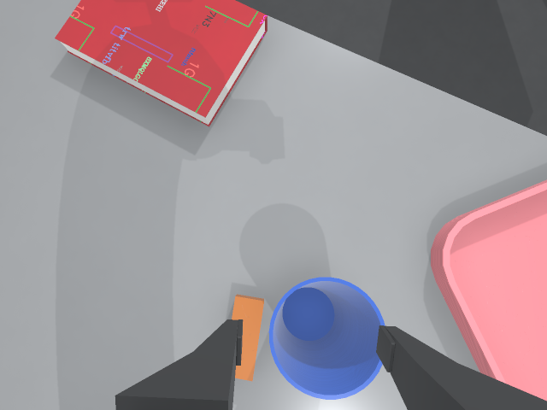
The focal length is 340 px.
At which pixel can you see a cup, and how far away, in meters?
(326, 337), 0.351 meters

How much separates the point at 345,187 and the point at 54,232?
337 mm

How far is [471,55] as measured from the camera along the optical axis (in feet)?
4.050

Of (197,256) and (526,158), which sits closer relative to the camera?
(197,256)

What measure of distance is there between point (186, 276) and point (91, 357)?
0.133 metres

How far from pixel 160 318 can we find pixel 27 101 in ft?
1.018

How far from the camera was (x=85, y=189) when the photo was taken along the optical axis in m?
0.378

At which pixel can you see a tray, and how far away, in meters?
(536, 286), 0.375 meters

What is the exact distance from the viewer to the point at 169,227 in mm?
375

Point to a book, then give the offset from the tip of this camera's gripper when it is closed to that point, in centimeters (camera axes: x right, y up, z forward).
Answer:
(168, 47), offset (-13.8, 24.1, 22.5)

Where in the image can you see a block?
(251, 327)

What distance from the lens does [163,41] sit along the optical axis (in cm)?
38.2

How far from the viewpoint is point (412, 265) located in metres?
0.377

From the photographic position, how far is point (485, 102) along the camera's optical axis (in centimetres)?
120.7

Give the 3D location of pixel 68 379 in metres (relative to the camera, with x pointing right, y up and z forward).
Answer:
(-0.220, -0.187, 0.345)

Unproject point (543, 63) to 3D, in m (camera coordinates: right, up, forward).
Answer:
(0.918, 0.485, 1.236)

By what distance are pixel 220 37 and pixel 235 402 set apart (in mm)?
400

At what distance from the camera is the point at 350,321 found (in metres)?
0.317

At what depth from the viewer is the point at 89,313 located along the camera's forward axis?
35.7 centimetres

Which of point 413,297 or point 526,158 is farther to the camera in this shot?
point 526,158
